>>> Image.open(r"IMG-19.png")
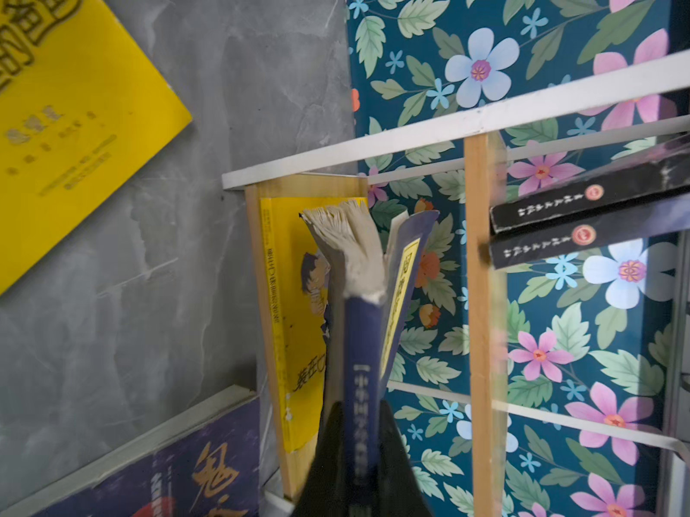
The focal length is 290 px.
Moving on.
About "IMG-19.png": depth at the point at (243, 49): 26 cm.
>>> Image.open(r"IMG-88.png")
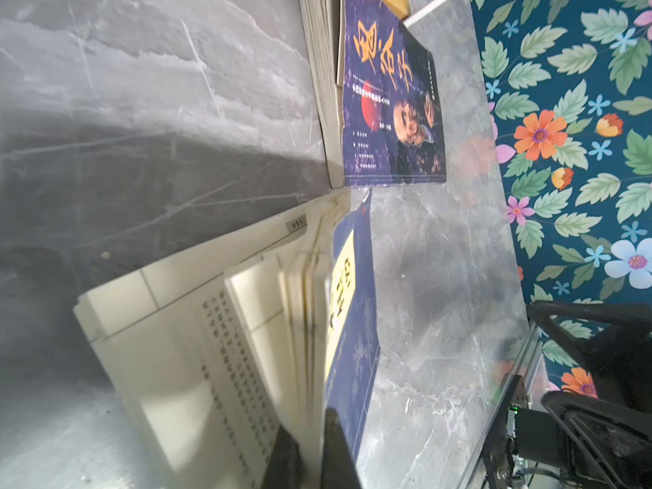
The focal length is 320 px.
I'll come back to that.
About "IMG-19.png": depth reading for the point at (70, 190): 16 cm.
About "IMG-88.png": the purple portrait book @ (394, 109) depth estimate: 31 cm.
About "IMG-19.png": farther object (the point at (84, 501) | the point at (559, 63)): The point at (559, 63).
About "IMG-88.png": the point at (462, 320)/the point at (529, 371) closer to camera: The point at (462, 320).
